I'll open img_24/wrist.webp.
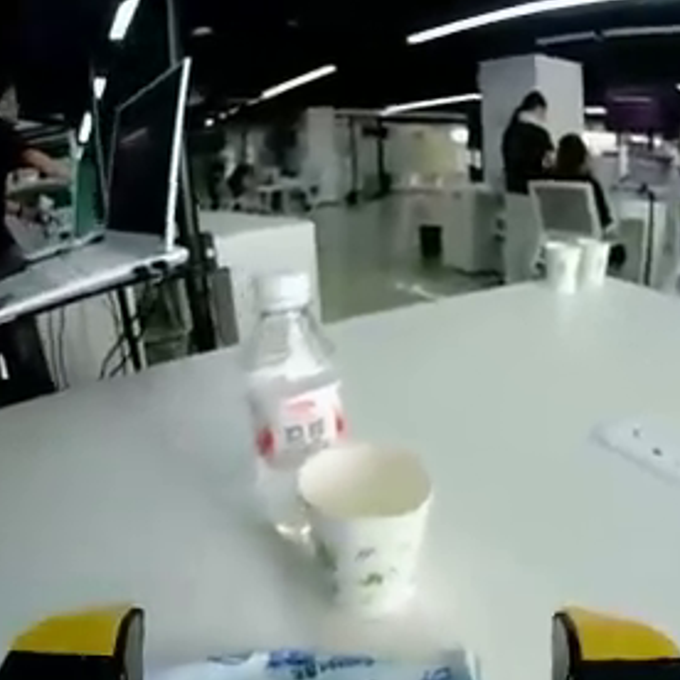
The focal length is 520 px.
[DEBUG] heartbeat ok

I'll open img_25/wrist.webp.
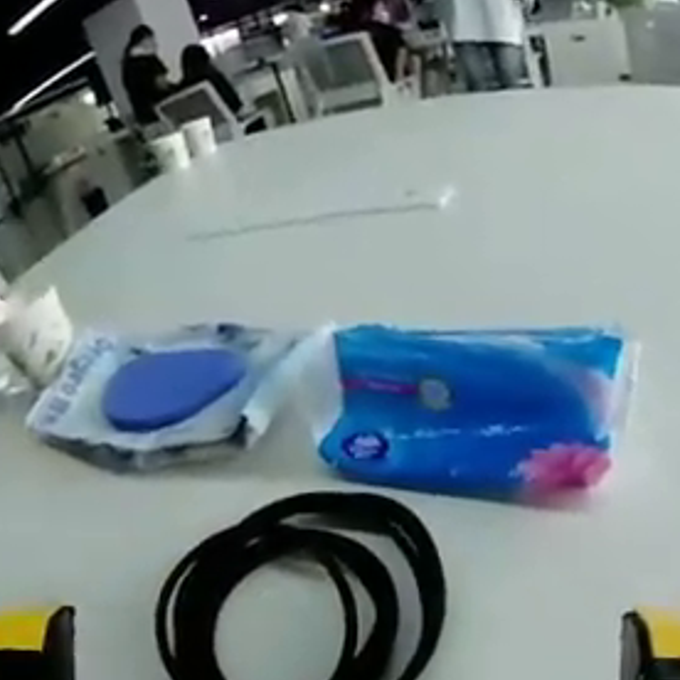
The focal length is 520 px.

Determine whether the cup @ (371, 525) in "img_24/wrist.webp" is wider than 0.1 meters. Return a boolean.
false
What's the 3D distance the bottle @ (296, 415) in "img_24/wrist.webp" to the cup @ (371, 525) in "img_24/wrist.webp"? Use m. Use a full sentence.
Taking depth into account, the bottle @ (296, 415) in "img_24/wrist.webp" and the cup @ (371, 525) in "img_24/wrist.webp" are 0.088 meters apart.
